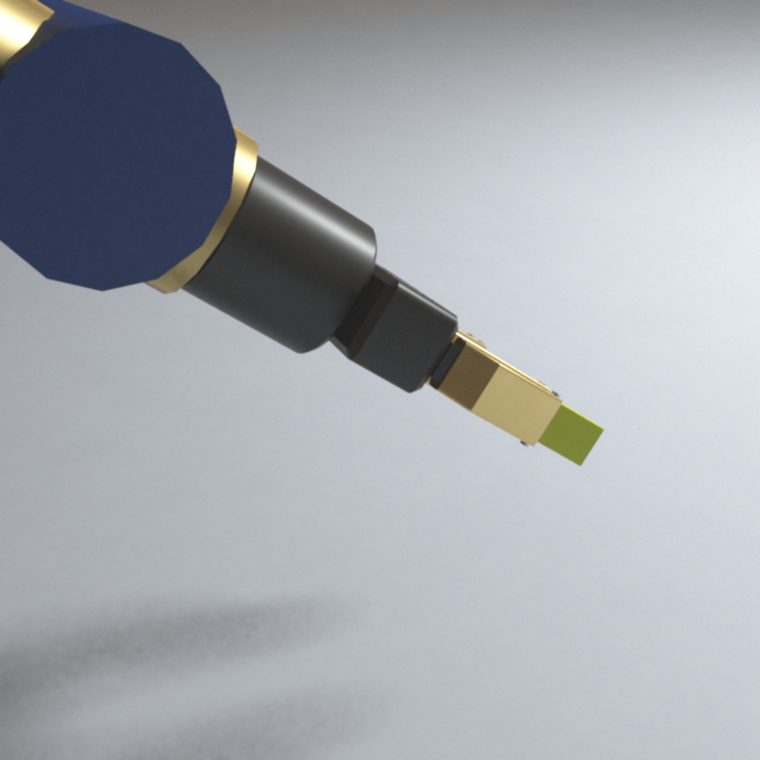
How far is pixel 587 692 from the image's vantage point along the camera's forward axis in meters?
0.600

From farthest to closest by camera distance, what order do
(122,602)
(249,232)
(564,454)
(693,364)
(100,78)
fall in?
(693,364)
(122,602)
(564,454)
(249,232)
(100,78)

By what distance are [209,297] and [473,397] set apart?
127 millimetres

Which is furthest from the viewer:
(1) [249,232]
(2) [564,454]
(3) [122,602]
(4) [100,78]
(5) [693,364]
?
(5) [693,364]

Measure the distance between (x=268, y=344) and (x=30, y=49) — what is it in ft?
1.910

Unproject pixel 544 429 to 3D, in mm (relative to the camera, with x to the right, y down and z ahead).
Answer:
(78, 23, 561)

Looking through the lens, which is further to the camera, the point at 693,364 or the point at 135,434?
the point at 693,364

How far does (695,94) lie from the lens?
73.04 inches

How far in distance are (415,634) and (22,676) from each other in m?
0.208

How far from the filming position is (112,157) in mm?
466

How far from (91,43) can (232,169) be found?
7.7 centimetres

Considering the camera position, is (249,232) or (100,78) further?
(249,232)

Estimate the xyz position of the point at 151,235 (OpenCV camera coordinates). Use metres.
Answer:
(-0.093, -0.059, 0.486)

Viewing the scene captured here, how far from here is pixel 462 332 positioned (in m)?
0.635

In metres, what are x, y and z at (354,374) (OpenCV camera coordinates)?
(-0.020, -0.005, 0.953)

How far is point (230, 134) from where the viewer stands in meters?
0.487

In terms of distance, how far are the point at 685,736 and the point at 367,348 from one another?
24.3cm

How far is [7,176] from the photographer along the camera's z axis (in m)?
0.447

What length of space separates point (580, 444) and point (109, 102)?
278 millimetres

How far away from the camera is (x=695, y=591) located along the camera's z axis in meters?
0.675

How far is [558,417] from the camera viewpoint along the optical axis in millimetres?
579

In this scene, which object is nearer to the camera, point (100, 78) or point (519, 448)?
point (100, 78)

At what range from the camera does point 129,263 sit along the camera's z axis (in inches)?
19.10
